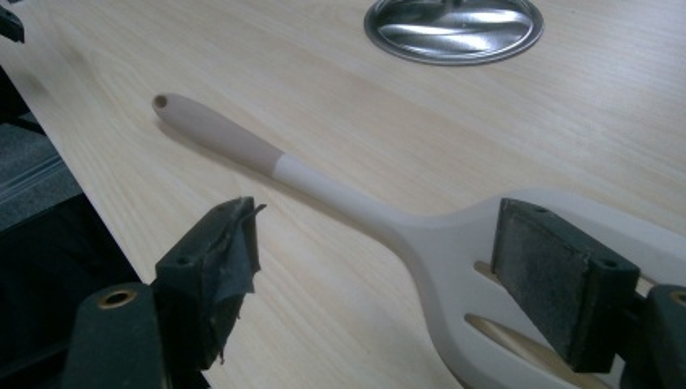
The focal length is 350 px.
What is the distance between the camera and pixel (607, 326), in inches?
3 inches
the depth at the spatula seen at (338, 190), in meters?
0.19 meters
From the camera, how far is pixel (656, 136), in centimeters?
20 centimeters
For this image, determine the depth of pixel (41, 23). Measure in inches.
15 inches
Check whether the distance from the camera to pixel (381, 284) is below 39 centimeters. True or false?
True
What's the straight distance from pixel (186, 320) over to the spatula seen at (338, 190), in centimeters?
13 centimeters
